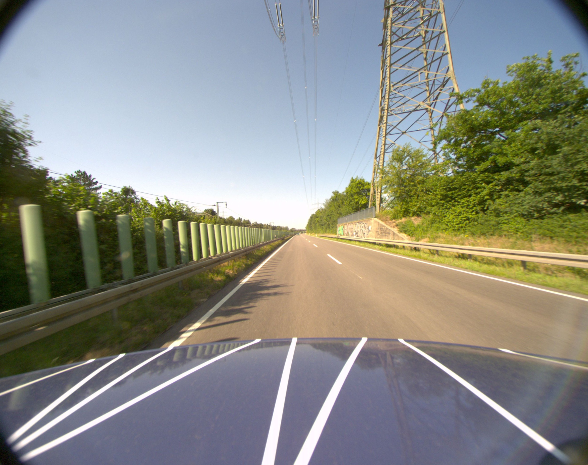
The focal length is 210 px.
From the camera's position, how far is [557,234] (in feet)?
26.4

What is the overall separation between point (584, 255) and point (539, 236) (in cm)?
183

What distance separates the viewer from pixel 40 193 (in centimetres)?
417

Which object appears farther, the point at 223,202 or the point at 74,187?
the point at 223,202

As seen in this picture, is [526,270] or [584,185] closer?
[526,270]

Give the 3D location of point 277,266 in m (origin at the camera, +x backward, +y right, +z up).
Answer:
(-10.14, -0.87, -1.58)

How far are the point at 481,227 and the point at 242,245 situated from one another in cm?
1340

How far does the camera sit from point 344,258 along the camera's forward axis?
12460 millimetres

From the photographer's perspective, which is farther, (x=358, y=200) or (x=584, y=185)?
(x=358, y=200)

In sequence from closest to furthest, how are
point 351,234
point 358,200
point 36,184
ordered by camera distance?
point 36,184, point 351,234, point 358,200

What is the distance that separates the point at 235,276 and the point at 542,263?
9491 mm

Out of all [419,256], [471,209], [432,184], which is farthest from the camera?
[432,184]

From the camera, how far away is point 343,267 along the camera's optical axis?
9.37 m

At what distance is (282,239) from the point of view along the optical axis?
130ft

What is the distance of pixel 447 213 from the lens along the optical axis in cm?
1461

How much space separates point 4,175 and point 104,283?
9.45 feet

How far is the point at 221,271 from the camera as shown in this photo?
846 centimetres

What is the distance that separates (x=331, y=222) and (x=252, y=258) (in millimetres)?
50964

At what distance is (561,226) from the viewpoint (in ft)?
27.0

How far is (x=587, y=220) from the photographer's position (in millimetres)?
7467

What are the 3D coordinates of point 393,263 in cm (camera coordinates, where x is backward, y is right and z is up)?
(-999, 476, -140)

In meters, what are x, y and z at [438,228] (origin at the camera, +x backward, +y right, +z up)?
(-15.23, 10.56, 0.45)

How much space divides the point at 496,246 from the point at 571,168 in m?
3.86
